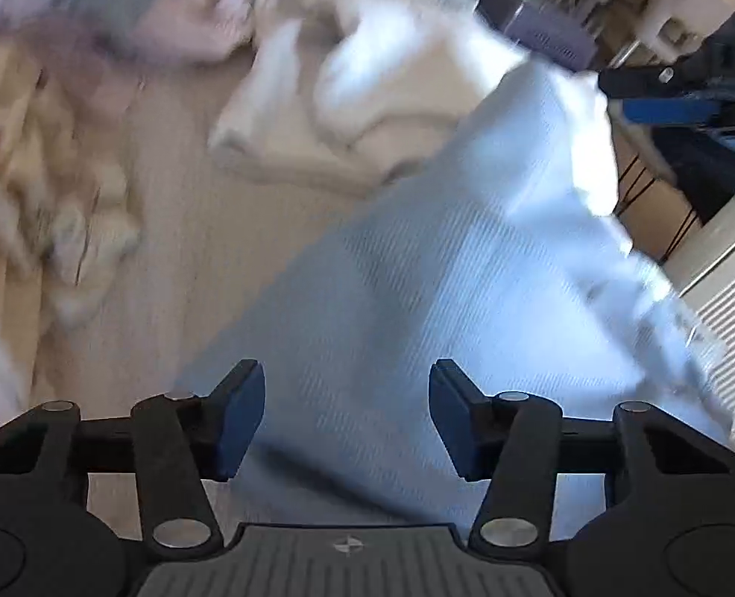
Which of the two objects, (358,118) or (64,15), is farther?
(358,118)

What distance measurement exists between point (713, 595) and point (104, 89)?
32.0 cm

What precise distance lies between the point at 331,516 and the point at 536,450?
0.435 ft

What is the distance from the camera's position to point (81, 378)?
0.203 meters

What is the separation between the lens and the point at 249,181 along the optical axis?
0.294m

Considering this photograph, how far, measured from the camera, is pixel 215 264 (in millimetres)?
258

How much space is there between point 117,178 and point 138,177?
0.080ft

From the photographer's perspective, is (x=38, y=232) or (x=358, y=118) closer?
(x=38, y=232)

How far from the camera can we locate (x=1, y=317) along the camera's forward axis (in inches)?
6.50

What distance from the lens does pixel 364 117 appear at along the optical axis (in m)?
0.324

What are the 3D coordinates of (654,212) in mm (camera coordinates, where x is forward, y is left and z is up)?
(1525, -874, 242)

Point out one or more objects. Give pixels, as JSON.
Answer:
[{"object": "pale blue ribbed garment", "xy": [436, 279]}]

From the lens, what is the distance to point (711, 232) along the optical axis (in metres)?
0.758

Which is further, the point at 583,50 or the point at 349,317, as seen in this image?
the point at 583,50

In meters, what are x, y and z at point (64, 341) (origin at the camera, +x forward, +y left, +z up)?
(0.207, 0.124, -0.020)

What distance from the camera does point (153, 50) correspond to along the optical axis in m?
0.281

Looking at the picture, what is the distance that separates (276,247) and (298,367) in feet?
0.291

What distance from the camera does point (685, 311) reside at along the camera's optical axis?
69.7cm
